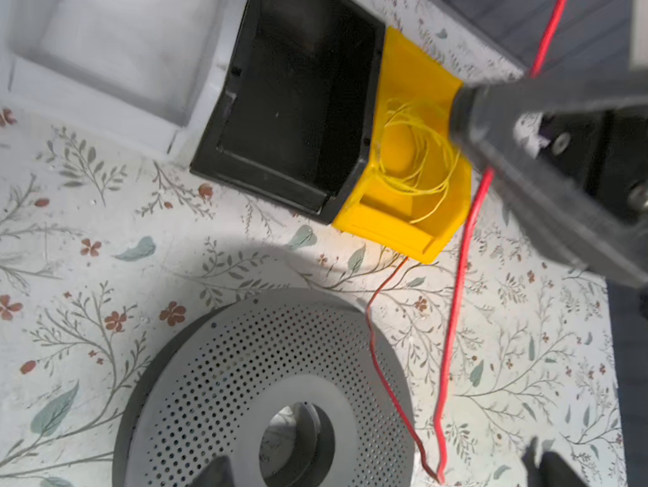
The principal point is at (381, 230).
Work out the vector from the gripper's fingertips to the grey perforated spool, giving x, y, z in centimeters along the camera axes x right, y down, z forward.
(-6.8, 2.2, 19.0)
